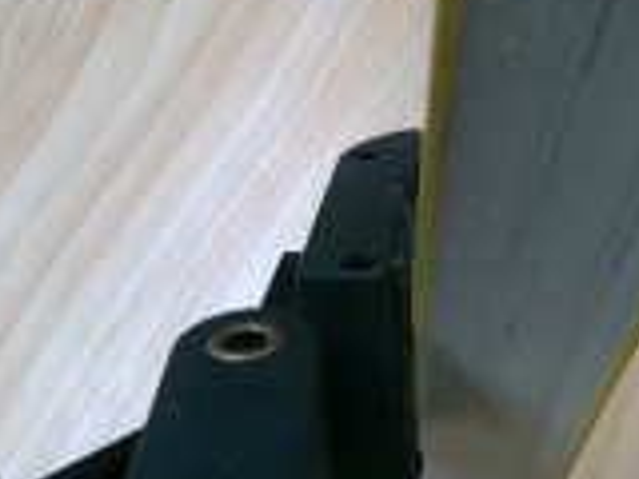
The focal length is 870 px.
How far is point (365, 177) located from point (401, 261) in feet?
0.063

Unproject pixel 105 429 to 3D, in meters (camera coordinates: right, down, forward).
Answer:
(-0.039, 0.036, 0.173)

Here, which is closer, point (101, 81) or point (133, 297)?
point (133, 297)

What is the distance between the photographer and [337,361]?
0.270ft

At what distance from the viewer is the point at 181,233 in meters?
0.198

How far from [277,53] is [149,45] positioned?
0.035 meters

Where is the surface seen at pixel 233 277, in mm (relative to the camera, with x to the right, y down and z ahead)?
(-17, 8, 188)

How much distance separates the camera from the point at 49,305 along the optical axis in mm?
193

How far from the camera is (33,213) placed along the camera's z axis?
0.209 m

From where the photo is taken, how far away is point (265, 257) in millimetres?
190

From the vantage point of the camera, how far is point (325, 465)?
0.229 feet

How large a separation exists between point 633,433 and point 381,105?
0.325 ft

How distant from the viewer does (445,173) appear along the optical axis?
6.5 cm

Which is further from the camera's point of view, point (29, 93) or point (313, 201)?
point (29, 93)

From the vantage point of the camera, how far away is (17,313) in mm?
193
